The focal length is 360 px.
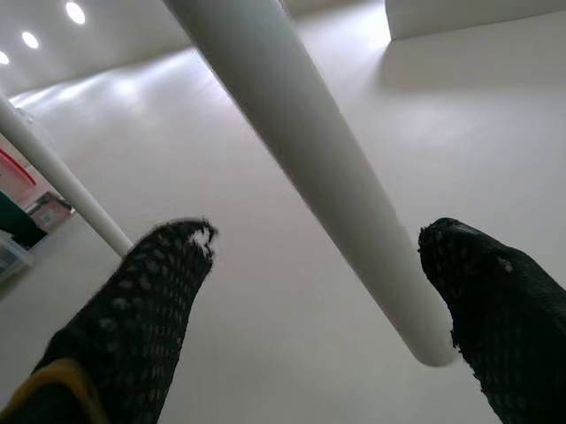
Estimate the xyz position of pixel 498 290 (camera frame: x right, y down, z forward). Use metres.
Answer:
(0.041, 0.016, 0.070)

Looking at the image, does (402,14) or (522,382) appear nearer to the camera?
(522,382)

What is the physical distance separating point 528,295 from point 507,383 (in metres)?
0.018

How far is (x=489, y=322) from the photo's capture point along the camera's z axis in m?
0.071

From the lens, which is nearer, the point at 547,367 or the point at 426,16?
the point at 547,367

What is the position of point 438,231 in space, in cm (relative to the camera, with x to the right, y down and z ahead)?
(3.9, 0.6, 9.2)

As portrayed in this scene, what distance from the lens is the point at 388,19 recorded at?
85.1 cm

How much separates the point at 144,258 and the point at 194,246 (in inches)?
0.67

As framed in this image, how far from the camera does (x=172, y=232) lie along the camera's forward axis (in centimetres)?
8.5

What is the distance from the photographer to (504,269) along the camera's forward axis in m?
0.070

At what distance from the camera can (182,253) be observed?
83mm

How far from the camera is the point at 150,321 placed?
66 millimetres

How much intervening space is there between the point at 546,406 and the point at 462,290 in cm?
2.4

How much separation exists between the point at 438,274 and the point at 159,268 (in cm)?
6.7

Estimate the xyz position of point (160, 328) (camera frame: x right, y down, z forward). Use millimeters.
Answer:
(-24, 23, 68)

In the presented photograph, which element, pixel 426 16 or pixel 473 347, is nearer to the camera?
pixel 473 347

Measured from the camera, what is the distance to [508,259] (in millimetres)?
72

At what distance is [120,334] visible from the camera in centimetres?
6.1

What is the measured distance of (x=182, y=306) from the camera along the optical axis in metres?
0.079
